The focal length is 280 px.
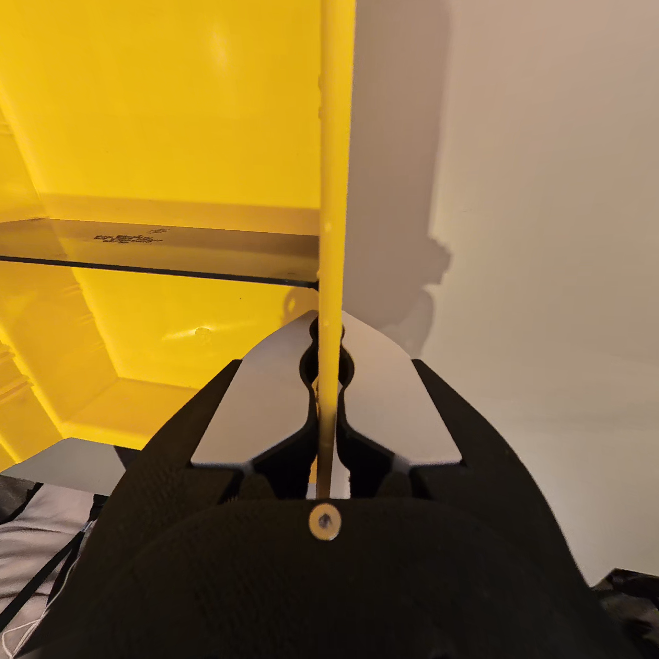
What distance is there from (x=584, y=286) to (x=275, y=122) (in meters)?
0.18

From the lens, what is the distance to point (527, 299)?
0.15m

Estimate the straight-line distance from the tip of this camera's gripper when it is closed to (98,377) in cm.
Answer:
19.3

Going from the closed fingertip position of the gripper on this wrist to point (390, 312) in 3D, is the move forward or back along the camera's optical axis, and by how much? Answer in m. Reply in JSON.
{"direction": "forward", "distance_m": 0.026}

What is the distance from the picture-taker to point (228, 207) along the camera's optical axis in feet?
0.49

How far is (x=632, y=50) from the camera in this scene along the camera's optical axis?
0.10 meters

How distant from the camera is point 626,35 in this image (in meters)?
0.10

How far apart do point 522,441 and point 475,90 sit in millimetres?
216

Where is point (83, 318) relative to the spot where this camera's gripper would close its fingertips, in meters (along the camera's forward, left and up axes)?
(0.052, 0.174, 0.001)

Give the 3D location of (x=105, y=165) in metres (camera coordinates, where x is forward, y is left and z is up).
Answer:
(0.150, 0.122, 0.089)

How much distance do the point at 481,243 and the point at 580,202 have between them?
0.04 meters

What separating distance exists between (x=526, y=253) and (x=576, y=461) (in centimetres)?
16.8

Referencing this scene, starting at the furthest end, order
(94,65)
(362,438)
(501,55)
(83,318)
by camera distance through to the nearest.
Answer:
(83,318)
(94,65)
(501,55)
(362,438)

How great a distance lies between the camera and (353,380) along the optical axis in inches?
3.43

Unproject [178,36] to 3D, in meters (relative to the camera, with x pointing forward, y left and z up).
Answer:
(0.121, 0.066, 0.128)

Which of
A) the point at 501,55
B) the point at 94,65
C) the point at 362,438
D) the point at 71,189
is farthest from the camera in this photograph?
the point at 71,189

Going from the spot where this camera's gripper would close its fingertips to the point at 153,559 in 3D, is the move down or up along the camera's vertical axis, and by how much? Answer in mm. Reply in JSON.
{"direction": "down", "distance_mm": 45}

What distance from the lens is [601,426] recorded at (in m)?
0.18

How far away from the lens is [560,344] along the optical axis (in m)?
0.16

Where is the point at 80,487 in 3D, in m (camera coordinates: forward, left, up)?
(0.363, 0.327, -0.207)

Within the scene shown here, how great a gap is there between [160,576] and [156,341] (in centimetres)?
19.0

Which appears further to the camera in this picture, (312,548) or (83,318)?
(83,318)

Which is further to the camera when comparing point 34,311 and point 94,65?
point 34,311

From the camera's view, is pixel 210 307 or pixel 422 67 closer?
pixel 422 67

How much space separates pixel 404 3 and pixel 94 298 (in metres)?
0.24

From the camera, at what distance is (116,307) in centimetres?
19.5

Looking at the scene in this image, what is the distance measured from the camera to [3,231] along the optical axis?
0.472 ft
